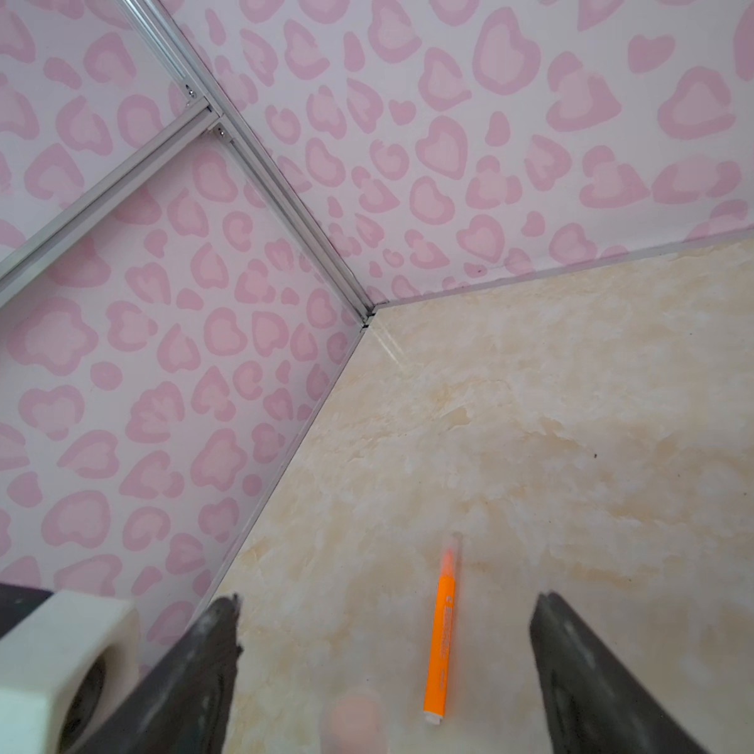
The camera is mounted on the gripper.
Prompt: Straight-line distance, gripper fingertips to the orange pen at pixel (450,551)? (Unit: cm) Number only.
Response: 32.7

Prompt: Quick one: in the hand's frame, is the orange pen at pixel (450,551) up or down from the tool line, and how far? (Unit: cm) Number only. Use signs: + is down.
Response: 22.7

